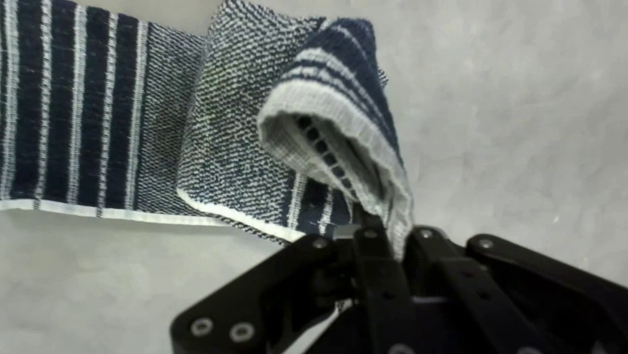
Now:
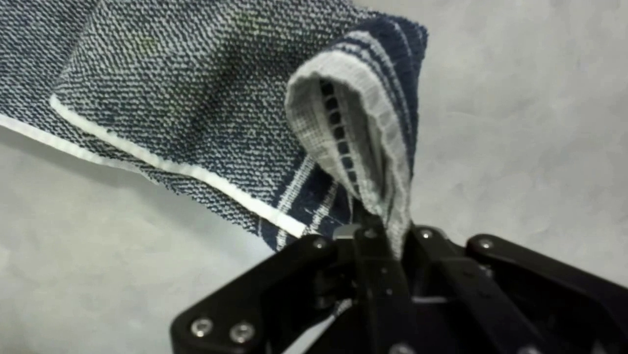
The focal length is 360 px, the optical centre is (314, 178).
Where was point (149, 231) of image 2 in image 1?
hidden
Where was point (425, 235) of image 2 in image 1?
on the gripper
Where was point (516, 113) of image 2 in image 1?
[566, 95]
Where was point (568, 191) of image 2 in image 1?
[611, 140]
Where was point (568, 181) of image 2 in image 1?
[610, 132]
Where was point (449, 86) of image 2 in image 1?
[515, 93]
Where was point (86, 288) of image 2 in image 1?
hidden
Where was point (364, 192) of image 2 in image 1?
moved
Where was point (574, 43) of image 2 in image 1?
[602, 28]
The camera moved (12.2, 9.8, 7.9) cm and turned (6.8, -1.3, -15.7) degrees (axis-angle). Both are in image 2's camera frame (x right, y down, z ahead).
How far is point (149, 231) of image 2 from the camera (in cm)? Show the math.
Match in image 1: hidden, so can't triangulate
Depth by eye ≈ 29.8 cm
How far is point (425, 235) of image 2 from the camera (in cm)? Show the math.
Match in image 1: it moves with the camera, so can't triangulate
Depth by eye ≈ 12.7 cm
